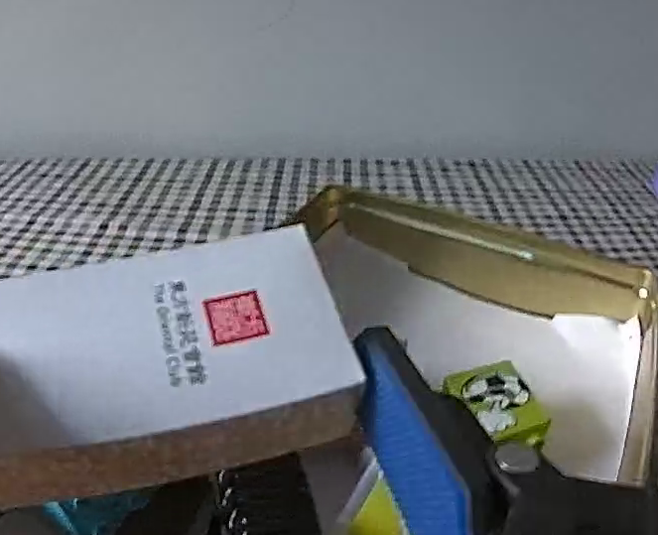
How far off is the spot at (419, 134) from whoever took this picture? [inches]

Its depth is about 20.0 in.

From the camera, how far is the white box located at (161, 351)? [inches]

It's roughly 4.1 in from the lens.

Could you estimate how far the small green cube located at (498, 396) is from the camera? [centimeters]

21.2 cm or so.

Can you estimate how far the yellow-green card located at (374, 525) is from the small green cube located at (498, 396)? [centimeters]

It's about 7.1 cm.

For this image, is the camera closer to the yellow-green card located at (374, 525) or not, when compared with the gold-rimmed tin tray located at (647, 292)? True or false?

True

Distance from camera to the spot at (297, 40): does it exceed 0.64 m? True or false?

False

